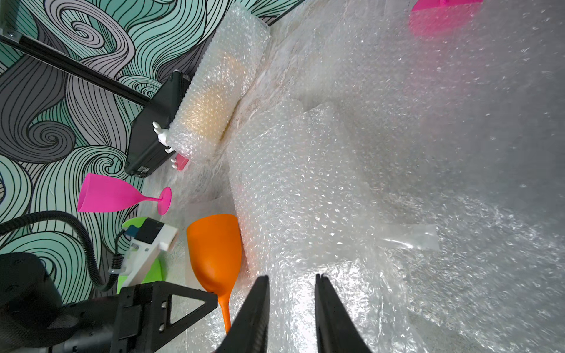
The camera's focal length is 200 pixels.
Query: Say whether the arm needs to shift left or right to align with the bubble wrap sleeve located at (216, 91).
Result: Left, as far as I can tell.
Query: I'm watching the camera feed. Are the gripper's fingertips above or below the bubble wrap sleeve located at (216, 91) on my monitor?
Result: The gripper's fingertips appear below the bubble wrap sleeve located at (216, 91) in the image.
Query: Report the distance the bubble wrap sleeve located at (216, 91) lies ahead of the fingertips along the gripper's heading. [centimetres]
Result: That'd be 39.0 centimetres.
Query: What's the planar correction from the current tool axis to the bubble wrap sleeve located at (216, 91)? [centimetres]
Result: Move the gripper 15.4 centimetres left and 4.8 centimetres up.
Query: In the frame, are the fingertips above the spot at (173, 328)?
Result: Yes.
